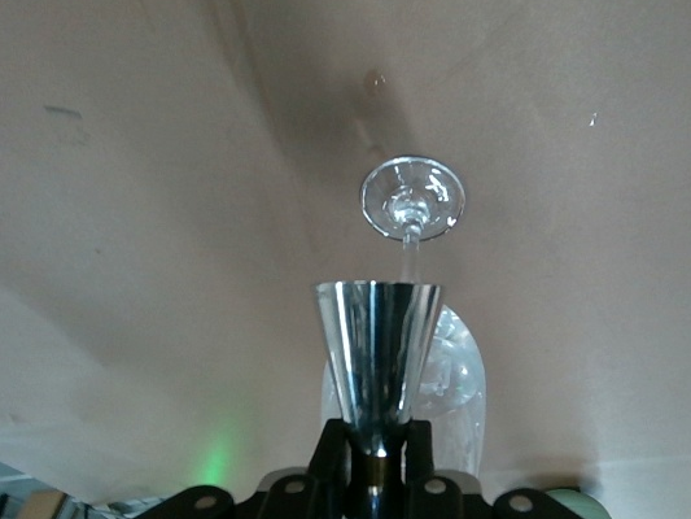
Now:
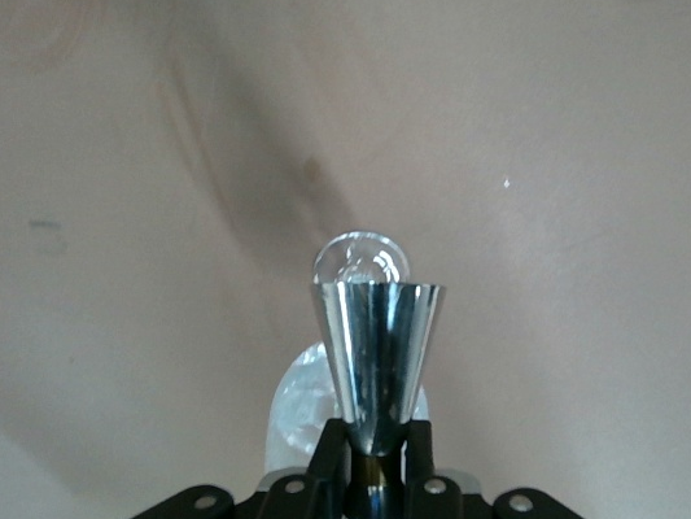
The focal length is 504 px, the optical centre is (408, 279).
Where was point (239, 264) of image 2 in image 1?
[280, 175]
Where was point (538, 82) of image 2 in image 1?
[666, 6]
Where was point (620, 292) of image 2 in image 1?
[683, 246]
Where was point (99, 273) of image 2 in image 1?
[125, 169]
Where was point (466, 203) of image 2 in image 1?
[542, 138]
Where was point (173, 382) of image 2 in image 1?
[202, 281]
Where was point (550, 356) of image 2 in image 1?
[592, 297]
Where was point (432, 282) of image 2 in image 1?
[487, 215]
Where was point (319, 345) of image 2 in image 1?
hidden
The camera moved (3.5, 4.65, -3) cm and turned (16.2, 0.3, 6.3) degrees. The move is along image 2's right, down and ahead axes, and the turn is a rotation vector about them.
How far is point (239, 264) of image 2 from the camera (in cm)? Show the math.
Match in image 1: (280, 175)
Lens distortion: small
Without the rotation = (280, 175) rotated by (-16.2, -0.3, -6.3) degrees = (276, 333)
Disparity in y = 333 - 264 = 69 px
Pixels from centre = 333 - 279 = 54 px
Depth = (focal length * move down - pixels from centre * move ahead) / disparity = (504 * 4.65 - 54 * (-3)) / 69 = (2343.6 - (-162)) / 69 = 2505.6 / 69 = 36.3 cm
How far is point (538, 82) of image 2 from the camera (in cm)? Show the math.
Match in image 1: (666, 6)
Lens distortion: small
Without the rotation = (666, 6) rotated by (-16.2, -0.3, -6.3) degrees = (615, 147)
Disparity in x = 615 - 538 = 77 px
Pixels from centre = 615 - 408 = 207 px
Depth = (focal length * move right - pixels from centre * move ahead) / disparity = (504 * 3.5 - 207 * (-3)) / 77 = (1764 - (-621)) / 77 = 2385 / 77 = 31.0 cm
